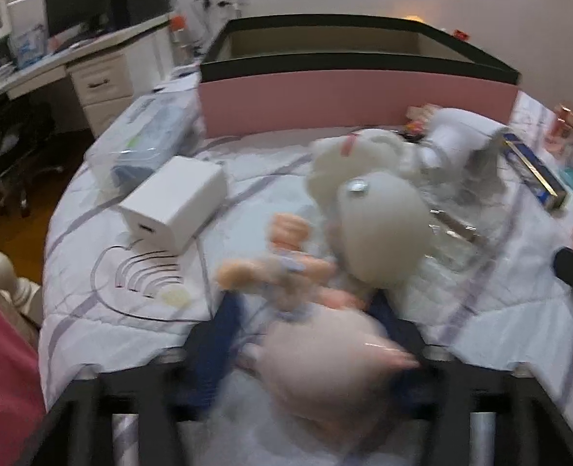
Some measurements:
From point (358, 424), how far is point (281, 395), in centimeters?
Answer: 3.2 centimeters
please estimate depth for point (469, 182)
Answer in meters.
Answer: 0.149 meters
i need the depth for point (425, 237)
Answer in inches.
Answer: 4.2 inches
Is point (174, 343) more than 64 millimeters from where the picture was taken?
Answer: yes
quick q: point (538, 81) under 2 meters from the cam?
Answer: yes
